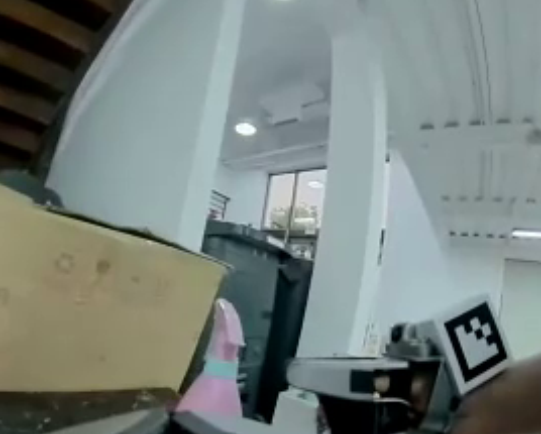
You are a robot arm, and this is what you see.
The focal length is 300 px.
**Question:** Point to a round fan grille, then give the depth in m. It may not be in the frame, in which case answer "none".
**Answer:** none

**Question:** depth from camera for the bottle
It may not be in the frame, in which case answer "none".
**Answer:** ~0.257 m

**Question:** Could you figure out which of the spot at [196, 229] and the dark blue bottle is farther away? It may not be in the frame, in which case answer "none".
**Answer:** none

**Question:** So how far away from us is the spot at [305, 293] in this picture?
**Answer:** ~1.709 m

**Question:** Is the spot at [420, 404] nearer to the point the photo was taken from than the spot at [225, 231]? (yes/no)
**Answer:** yes

